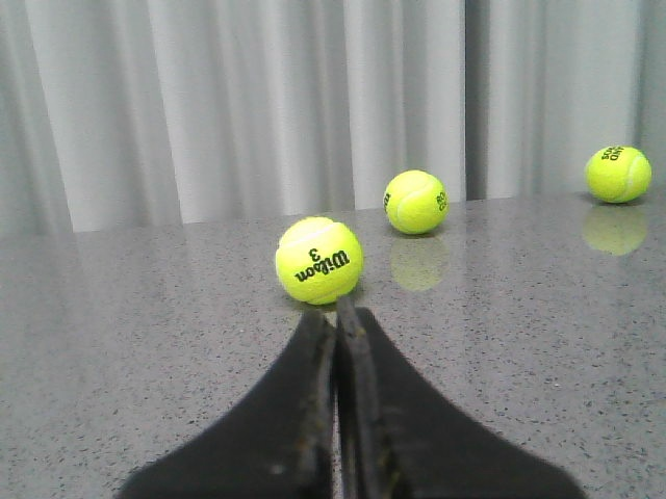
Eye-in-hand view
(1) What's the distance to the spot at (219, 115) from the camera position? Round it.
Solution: ~65 cm
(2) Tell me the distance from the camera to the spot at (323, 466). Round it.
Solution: ~7 cm
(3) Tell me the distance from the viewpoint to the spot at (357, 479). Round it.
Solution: ~8 cm
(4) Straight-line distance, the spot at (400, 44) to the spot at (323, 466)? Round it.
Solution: ~63 cm
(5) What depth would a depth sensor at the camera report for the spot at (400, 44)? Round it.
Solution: ~63 cm
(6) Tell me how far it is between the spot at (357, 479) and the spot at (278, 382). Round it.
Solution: ~2 cm
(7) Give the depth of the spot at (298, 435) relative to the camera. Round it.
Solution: ~6 cm
